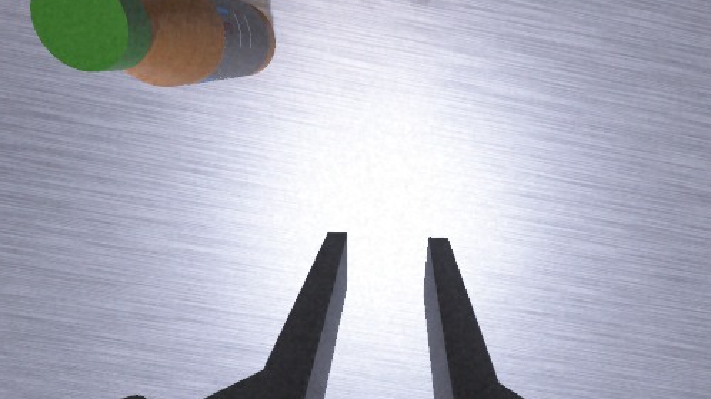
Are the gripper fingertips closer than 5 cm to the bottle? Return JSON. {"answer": false}
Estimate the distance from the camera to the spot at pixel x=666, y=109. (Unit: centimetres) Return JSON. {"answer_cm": 27.4}
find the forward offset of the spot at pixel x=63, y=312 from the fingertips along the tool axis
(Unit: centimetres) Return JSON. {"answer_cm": 17.5}
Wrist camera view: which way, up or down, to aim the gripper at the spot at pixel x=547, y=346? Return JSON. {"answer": "down"}
